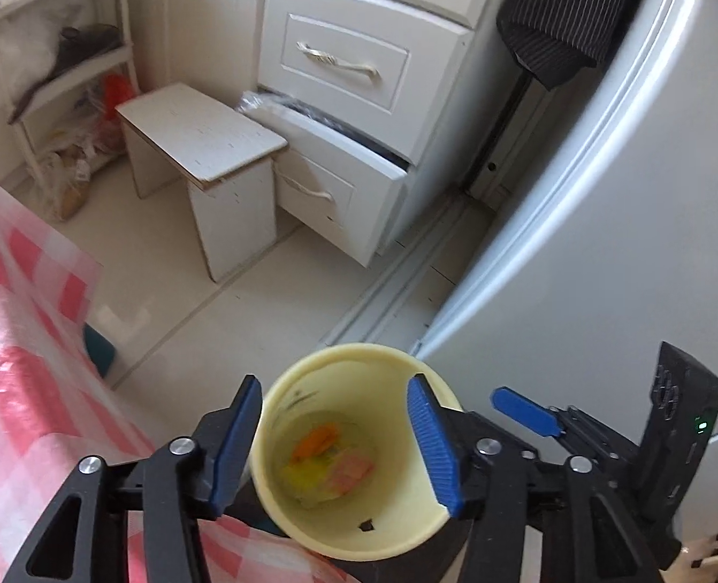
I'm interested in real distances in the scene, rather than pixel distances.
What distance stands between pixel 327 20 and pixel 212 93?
1.164ft

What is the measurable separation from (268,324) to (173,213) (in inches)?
14.63

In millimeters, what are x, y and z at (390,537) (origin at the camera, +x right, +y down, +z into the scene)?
(39, 253, 271)

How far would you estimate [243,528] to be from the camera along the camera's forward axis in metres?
0.242

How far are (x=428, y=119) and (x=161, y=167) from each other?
2.076ft

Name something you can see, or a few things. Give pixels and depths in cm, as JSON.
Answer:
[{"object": "white stool", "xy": [206, 166], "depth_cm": 42.1}, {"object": "fridge", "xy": [603, 220], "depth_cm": 20.7}, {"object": "orange peel", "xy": [315, 438], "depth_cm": 46.8}, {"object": "pale yellow bin", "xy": [420, 541], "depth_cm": 24.6}]

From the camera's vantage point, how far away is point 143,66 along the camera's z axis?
23.93 inches

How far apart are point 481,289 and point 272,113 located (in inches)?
16.83

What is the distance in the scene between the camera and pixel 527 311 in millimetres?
315

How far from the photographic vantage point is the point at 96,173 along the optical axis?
67.9 centimetres

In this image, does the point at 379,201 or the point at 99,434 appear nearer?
the point at 99,434

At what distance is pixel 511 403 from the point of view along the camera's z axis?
20.7 centimetres

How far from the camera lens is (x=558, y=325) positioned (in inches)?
11.75

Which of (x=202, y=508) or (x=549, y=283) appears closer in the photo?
(x=202, y=508)

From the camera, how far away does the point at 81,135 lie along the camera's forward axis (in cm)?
57.7

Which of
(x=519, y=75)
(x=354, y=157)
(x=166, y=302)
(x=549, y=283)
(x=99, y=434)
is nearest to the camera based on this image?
(x=99, y=434)

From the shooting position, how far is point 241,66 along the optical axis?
0.483 metres

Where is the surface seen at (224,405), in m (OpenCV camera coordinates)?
(-0.224, 0.193, 0.501)
